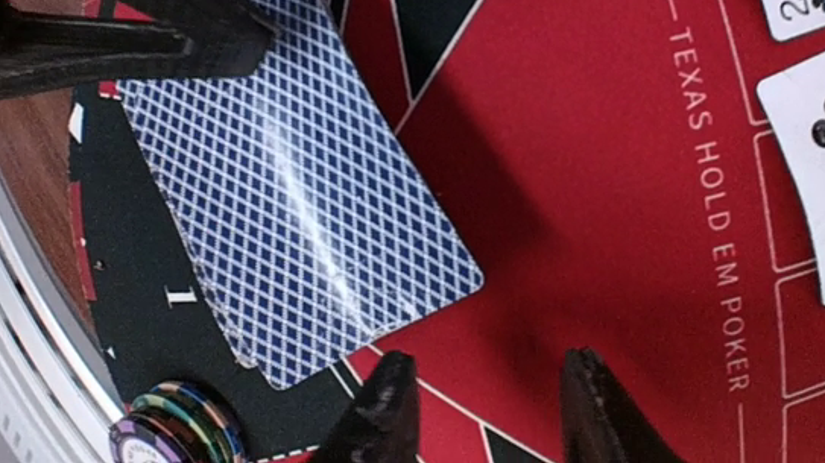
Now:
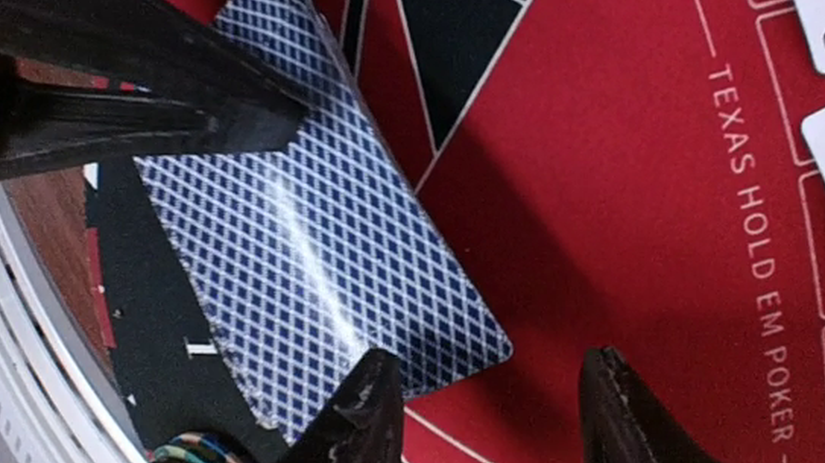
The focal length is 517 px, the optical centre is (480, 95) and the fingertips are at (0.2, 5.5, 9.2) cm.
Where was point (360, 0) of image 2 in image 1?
out of view
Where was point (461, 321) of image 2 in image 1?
[435, 253]
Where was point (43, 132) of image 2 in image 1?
[28, 54]
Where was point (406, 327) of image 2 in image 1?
[383, 262]
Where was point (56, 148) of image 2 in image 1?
[41, 68]
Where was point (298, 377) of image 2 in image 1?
[278, 314]
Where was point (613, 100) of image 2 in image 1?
[579, 57]
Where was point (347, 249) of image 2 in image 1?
[328, 187]
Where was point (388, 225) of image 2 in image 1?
[368, 163]
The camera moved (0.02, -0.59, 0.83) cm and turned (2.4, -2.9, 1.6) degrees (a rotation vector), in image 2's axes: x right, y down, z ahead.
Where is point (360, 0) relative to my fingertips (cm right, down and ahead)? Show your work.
Match in image 1: out of view, so can't triangulate
Depth ≈ 12.7 cm
Right of the camera = (x - centre x) · depth / focal length = (360 - 480) · 12.7 / 517 = -2.9 cm
Down from the camera = (y - centre y) · depth / focal length = (0 - 95) · 12.7 / 517 = -2.3 cm
From the fingertips = (right, down, depth) - fingertips = (-2.9, -2.3, 12.7) - (0.2, 5.5, 9.2) = (-3.1, -7.8, 3.5) cm
Between the fingers? no
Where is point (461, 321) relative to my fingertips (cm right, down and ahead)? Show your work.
Match in image 1: (435, 253)
Lens distortion: too large to triangulate
Depth ≈ 9.2 cm
Right of the camera ≈ -0.4 cm
Down from the camera ≈ 4.3 cm
From the fingertips = (right, down, depth) - fingertips = (-0.4, 4.3, 9.2) - (0.2, 5.5, 9.2) = (-0.6, -1.2, 0.0) cm
Between the fingers? maybe
